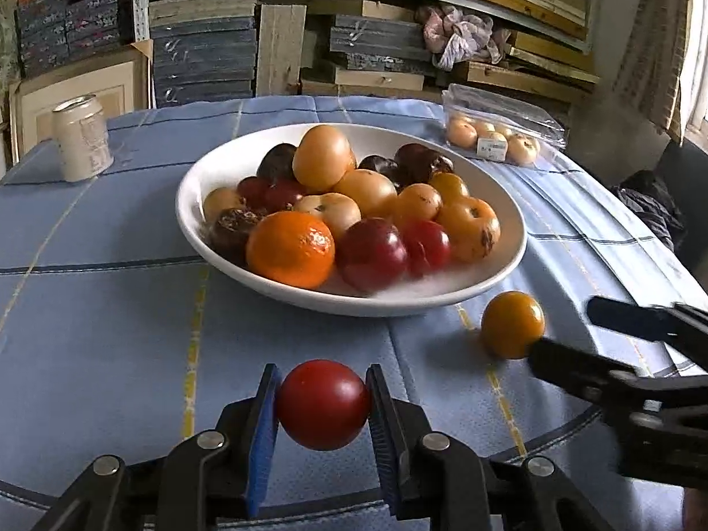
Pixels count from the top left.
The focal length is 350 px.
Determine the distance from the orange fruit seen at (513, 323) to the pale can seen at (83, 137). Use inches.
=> 15.9 in
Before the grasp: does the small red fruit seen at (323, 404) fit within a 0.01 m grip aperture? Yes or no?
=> no
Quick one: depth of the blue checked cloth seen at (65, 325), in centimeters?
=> 17.5 cm
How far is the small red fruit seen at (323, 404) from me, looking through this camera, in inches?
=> 3.9 in
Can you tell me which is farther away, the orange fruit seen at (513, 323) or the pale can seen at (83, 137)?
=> the pale can
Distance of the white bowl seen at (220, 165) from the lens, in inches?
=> 10.7 in
